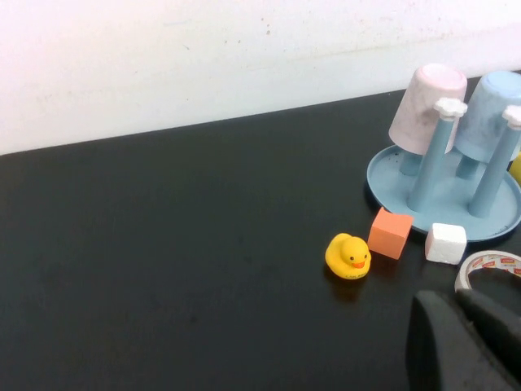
1. If a scanner bar swept this photo starting at its right side, which would it pass over sooner, the tape roll or the yellow duck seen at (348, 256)?
The tape roll.
2. To move the yellow duck onto the spot of the tape roll by the shortest path, which way does it go in the image, left or right?
Right.
